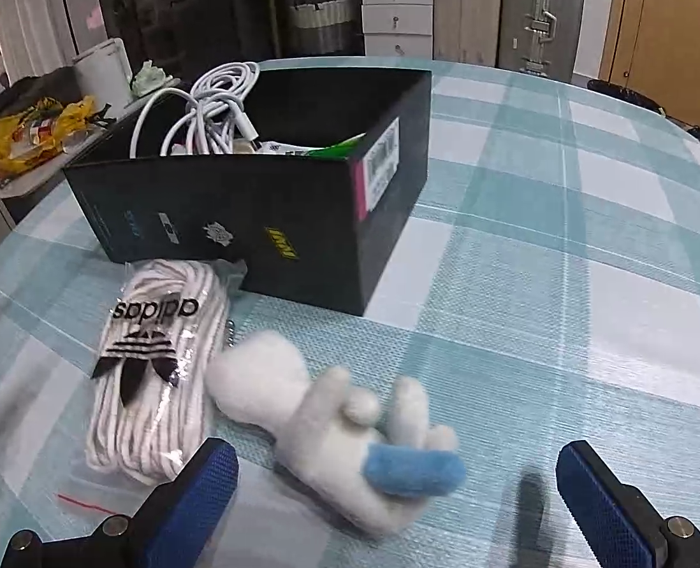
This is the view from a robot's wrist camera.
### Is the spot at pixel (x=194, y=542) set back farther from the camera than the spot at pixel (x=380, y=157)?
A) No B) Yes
A)

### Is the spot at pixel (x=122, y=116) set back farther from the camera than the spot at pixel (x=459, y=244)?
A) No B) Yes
B)

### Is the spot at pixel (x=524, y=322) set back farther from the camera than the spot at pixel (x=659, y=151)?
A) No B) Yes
A)

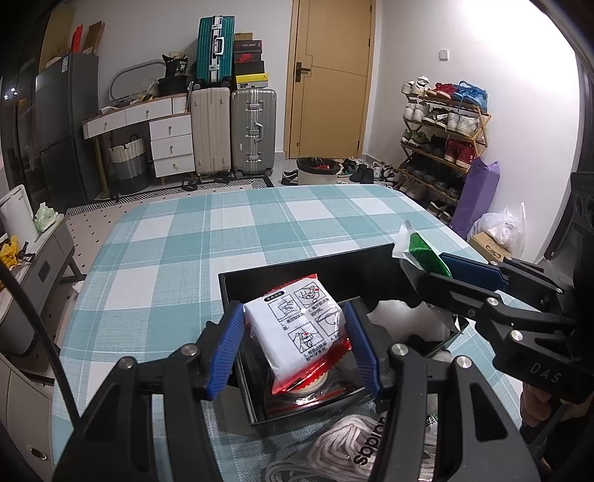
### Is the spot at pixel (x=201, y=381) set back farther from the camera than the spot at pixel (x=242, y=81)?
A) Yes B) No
B)

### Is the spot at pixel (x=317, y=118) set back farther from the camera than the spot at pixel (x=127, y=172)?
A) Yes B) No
A)

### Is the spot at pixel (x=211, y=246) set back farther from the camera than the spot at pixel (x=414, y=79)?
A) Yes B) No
B)

